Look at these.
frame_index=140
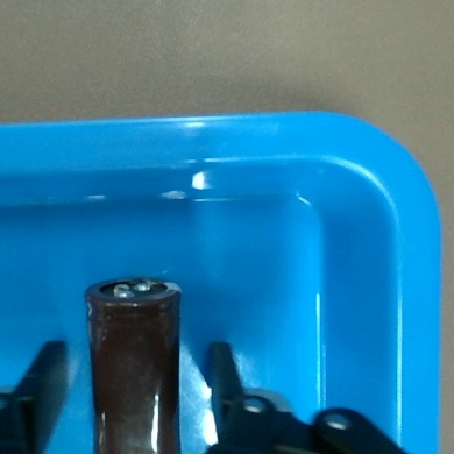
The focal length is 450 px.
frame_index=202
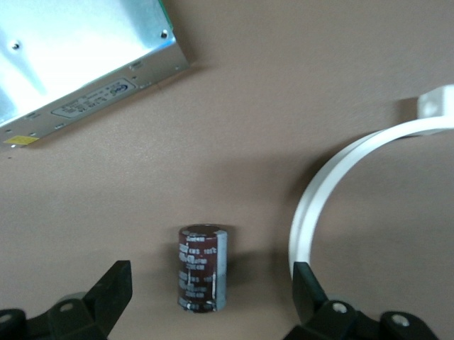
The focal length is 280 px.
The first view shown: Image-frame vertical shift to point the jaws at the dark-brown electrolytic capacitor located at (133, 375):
up
